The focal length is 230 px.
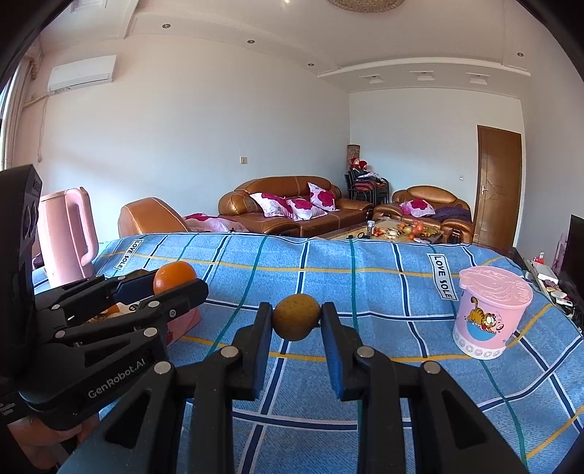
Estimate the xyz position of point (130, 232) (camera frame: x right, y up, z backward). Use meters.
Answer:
(-1.010, 0.116, -1.106)

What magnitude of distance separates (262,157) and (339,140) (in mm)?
1875

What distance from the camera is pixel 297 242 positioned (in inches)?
15.80

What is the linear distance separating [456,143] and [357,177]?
1.967 metres

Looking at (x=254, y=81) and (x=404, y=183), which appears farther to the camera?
(x=404, y=183)

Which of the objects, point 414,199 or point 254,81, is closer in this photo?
point 254,81

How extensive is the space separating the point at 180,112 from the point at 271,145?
136.1cm

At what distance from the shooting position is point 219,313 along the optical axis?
0.287 metres

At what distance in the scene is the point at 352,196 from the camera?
149.98 inches

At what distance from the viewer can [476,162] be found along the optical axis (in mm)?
2590

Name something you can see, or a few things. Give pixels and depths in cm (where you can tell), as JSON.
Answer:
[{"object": "smaller yellow-brown fruit", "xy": [296, 317], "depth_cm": 11.1}, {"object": "wooden door", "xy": [498, 186]}]

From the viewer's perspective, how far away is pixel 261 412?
0.492 ft

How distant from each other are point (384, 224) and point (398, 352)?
2.051 m

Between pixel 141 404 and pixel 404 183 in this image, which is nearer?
pixel 141 404

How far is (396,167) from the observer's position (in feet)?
11.835

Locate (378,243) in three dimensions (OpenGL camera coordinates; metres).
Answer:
(0.145, 0.014, -0.368)

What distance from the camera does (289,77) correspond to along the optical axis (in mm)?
2729

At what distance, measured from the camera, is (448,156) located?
290.0 centimetres
